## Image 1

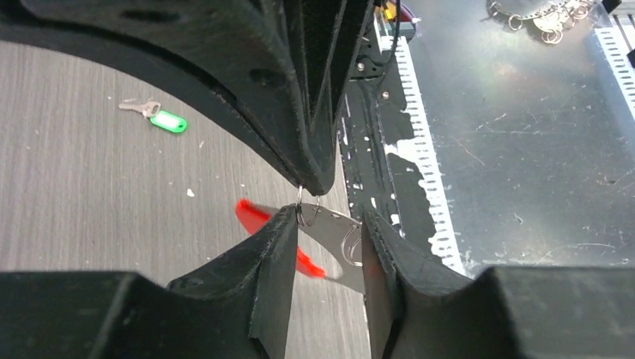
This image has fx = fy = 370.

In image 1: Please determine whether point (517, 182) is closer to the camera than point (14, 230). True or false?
False
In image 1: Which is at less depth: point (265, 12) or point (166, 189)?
Point (265, 12)
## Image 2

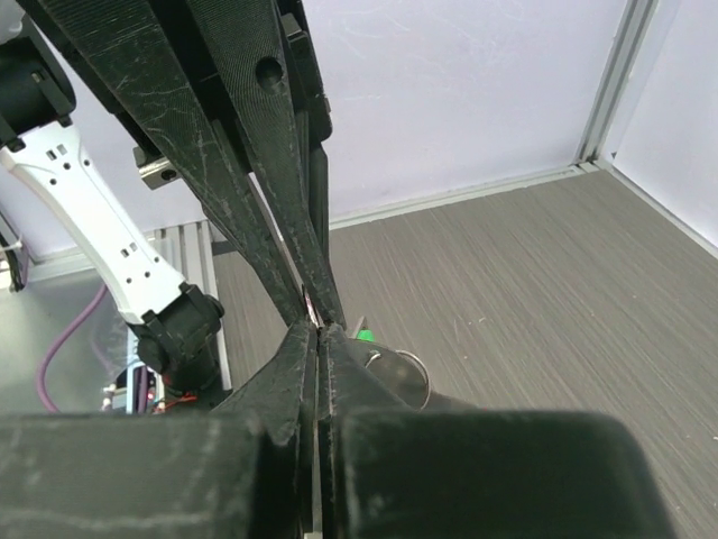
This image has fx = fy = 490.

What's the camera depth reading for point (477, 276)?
Around 71.1cm
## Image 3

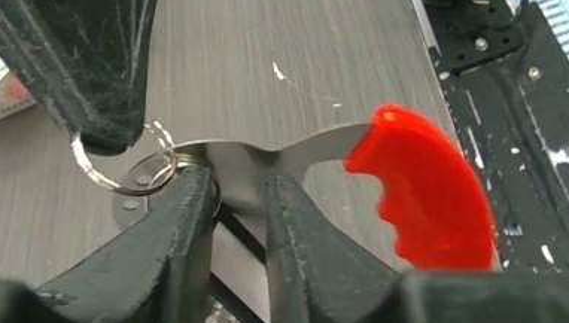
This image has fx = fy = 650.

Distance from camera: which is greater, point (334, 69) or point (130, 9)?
Point (334, 69)
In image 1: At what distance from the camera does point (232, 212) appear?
Around 45.3cm
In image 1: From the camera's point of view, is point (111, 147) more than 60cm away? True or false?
False
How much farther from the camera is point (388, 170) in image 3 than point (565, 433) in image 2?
14.9cm
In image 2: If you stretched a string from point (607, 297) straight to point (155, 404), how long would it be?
Around 60.6cm
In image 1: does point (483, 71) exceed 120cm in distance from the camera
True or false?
False
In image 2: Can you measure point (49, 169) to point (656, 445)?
Around 65.6cm
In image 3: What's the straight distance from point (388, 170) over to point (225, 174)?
Around 5.4cm
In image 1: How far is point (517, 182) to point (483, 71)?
Around 17.8cm
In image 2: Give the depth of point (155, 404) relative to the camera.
Around 56.5cm
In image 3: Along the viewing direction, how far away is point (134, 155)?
Around 14.4cm
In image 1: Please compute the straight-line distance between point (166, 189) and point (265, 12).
Around 43.0cm
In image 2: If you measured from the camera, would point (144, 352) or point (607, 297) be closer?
Point (144, 352)
